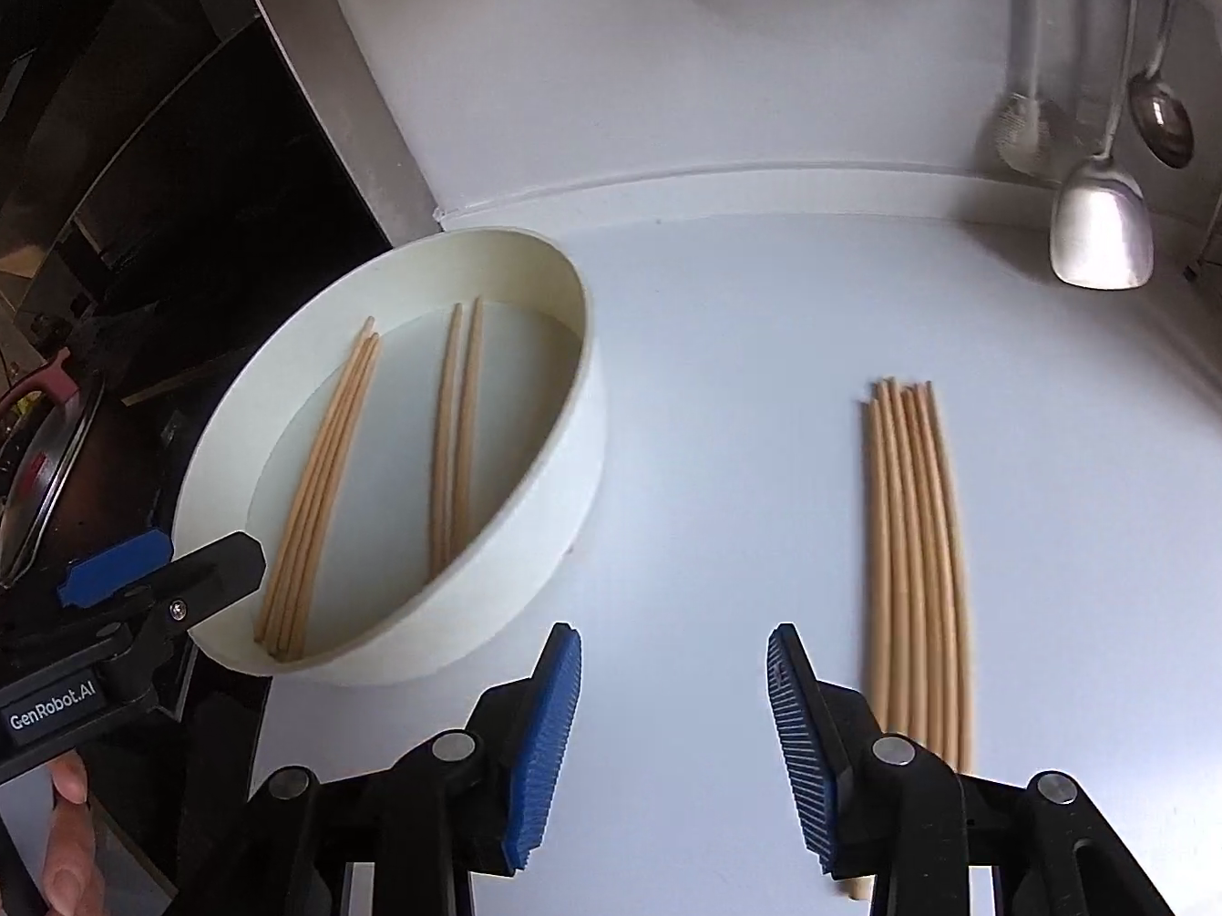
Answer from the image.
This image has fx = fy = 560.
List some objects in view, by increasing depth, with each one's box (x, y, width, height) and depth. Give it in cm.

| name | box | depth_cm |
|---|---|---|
| blue plastic piece | [766, 630, 71, 242] | 7.8 |
| blue plastic piece | [503, 624, 79, 246] | 9.8 |
| wooden chopstick | [912, 383, 48, 385] | 19.7 |
| wooden chopstick | [266, 334, 109, 324] | 24.8 |
| wooden chopstick | [287, 334, 94, 326] | 25.0 |
| wooden chopstick | [255, 317, 120, 326] | 25.5 |
| wooden chopstick | [428, 303, 36, 276] | 26.9 |
| wooden chopstick | [451, 297, 33, 260] | 28.3 |

